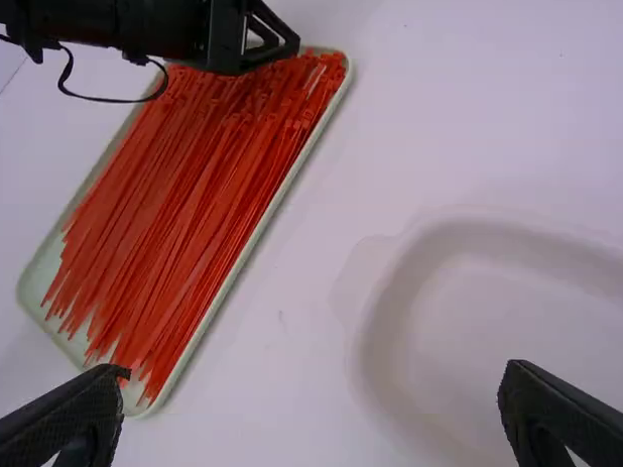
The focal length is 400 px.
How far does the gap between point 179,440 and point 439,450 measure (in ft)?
0.640

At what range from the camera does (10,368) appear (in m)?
0.403

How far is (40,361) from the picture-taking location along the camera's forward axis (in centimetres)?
39.0

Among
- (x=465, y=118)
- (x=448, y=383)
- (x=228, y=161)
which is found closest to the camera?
(x=448, y=383)

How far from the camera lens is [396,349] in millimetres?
254

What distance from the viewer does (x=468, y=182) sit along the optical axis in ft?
0.942

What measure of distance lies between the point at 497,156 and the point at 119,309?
1.143 ft

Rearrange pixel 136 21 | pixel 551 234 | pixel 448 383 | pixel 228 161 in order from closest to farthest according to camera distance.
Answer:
pixel 551 234 → pixel 448 383 → pixel 136 21 → pixel 228 161

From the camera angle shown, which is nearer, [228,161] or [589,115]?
[589,115]

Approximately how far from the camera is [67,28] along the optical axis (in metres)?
0.252

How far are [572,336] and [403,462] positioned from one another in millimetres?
123

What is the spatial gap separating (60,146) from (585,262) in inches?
23.69

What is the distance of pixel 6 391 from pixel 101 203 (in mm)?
213

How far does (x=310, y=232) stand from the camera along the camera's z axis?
12.74 inches

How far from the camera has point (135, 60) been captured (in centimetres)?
29.0

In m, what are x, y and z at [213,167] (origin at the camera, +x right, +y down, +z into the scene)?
(-0.094, -0.063, 0.379)

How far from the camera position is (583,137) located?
0.267 meters

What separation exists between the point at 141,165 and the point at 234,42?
199 millimetres

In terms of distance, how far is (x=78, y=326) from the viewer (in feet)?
1.263

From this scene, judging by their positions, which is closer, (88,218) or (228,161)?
(228,161)

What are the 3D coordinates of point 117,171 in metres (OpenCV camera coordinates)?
(-0.222, -0.070, 0.450)

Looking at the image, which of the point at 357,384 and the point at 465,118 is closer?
the point at 357,384

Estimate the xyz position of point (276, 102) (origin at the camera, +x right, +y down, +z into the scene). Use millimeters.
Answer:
(-33, -124, 377)
